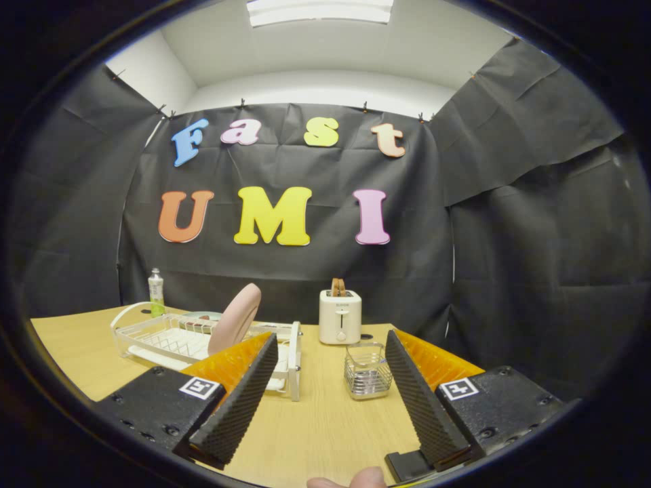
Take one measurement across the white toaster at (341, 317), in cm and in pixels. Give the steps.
Physical size: about 12.2 cm
Edge pixels: (319, 317), (361, 317)
Size in pixels = 361 - 319 = 42 px
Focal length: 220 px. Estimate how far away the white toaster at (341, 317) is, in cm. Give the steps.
Depth = focal length * physical size / size in pixels = 220 * 12.2 / 42 = 63.9 cm
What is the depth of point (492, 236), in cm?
71.0
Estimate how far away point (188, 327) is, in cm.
50.5
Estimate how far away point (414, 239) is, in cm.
101.0
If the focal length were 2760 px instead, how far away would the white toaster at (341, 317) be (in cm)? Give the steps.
Depth = focal length * physical size / size in pixels = 2760 * 12.2 / 42 = 801.7 cm
